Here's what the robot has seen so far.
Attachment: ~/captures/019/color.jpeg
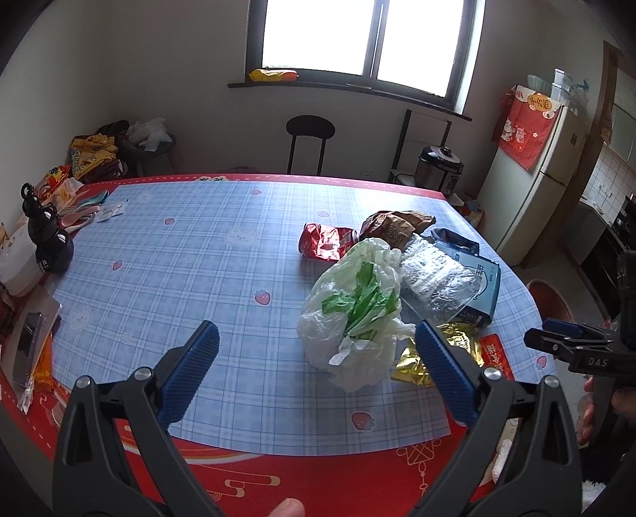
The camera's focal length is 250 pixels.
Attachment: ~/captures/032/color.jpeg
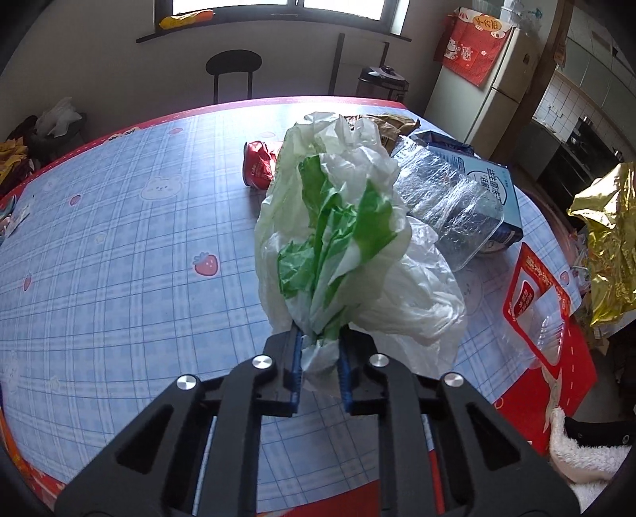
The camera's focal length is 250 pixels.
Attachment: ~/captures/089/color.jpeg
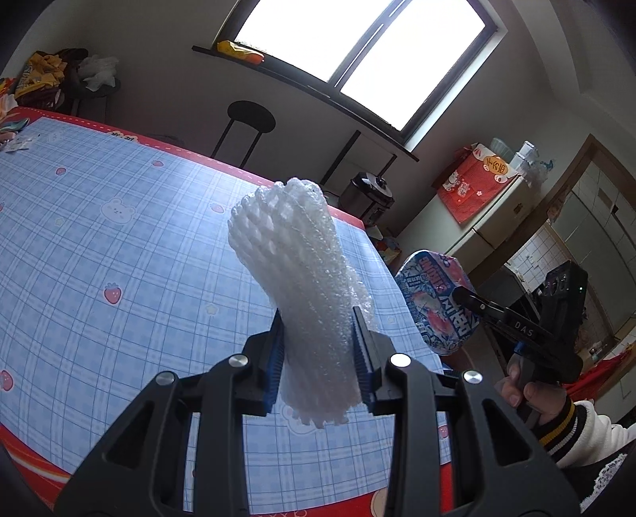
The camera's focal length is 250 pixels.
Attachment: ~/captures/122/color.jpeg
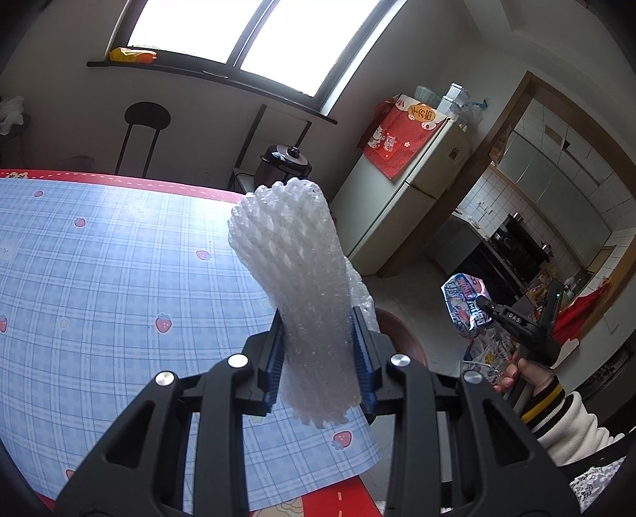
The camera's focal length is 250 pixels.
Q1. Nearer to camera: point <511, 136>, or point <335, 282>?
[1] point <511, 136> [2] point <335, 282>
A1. [2]

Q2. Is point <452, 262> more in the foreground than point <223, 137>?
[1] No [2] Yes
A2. [1]

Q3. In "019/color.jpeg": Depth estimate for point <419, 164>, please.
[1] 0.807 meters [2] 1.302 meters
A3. [2]

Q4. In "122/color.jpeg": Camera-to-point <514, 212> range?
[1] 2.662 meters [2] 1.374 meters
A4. [1]

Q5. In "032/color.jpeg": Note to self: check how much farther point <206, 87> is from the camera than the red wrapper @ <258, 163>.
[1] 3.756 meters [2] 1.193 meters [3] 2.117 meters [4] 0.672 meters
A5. [4]

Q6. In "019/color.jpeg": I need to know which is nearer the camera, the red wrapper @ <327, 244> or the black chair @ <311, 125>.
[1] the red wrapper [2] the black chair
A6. [1]

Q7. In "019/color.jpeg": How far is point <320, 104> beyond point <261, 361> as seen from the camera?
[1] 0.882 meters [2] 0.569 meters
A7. [1]

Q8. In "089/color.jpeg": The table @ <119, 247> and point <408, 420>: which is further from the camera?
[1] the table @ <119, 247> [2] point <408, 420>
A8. [1]

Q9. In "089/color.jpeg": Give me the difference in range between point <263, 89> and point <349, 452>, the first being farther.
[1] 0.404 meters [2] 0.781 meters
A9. [2]

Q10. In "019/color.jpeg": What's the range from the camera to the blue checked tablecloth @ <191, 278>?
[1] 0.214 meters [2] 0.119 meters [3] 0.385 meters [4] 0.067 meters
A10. [3]

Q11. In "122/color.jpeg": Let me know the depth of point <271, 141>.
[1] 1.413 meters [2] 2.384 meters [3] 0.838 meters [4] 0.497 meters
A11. [1]

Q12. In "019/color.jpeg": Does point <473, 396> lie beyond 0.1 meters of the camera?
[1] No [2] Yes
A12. [1]

